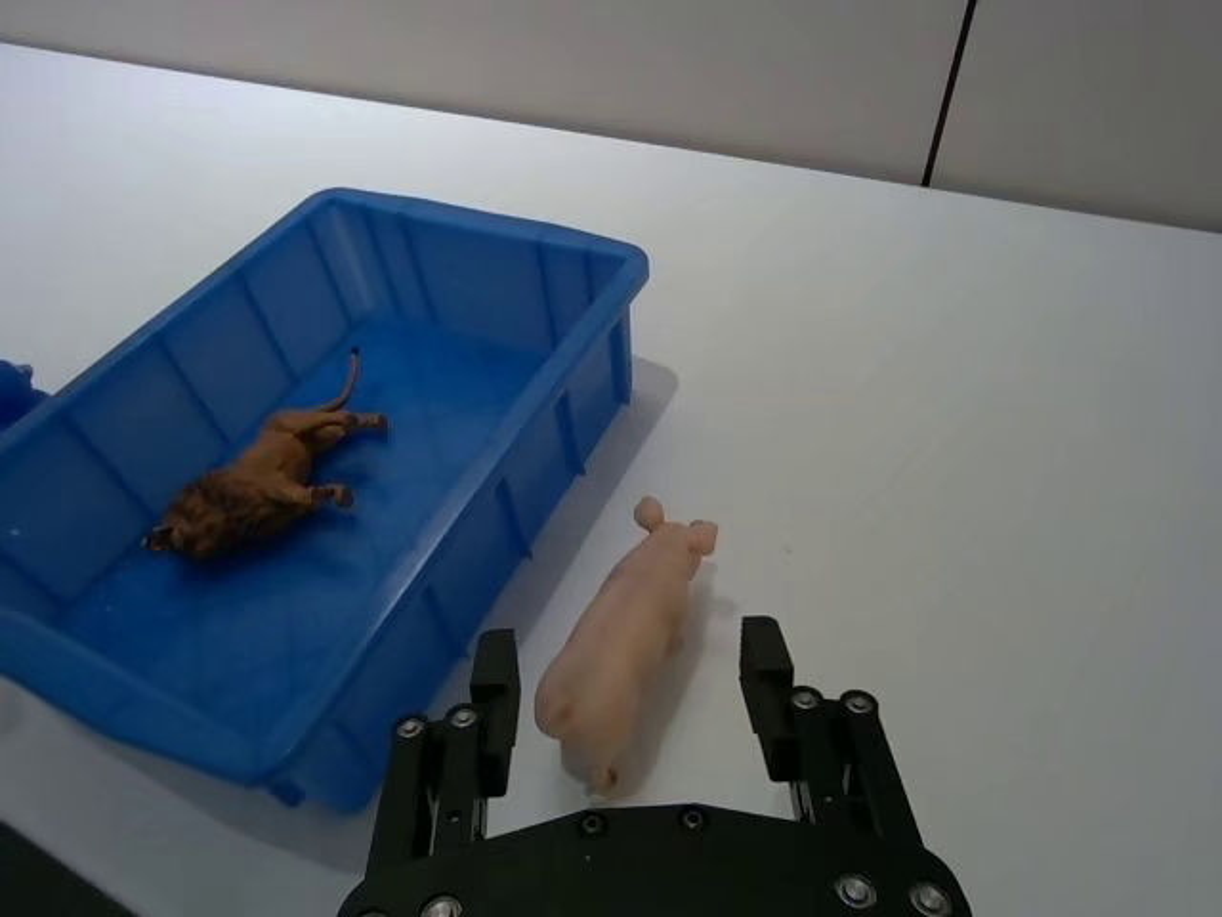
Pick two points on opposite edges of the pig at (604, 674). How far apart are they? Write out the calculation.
Real span ≈ 8.4 cm
Edge pixels: (567, 758), (675, 520)
Span in pixels = √((675 - 567)² + (758 - 520)²) = 261 px
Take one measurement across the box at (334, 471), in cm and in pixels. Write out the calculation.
Real span ≈ 18.1 cm
Edge pixels: (126, 338), (508, 582)
Span in pixels = √((508 - 126)² + (582 - 338)²) = 453 px
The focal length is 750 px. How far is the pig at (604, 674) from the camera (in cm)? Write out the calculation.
Distance = focal length × real span / span in pixels = 750 × 8.4 / 261 = 24.1 cm
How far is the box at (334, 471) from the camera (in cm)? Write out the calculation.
Distance = focal length × real span / span in pixels = 750 × 18.1 / 453 = 30.0 cm
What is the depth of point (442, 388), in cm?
37.0
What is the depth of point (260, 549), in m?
0.314
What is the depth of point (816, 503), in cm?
31.4
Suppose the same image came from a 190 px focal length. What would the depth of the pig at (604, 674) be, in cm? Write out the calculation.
Distance = focal length × real span / span in pixels = 190 × 8.4 / 261 = 6.1 cm
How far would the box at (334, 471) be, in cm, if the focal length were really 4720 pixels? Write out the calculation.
Distance = focal length × real span / span in pixels = 4720 × 18.1 / 453 = 188.6 cm
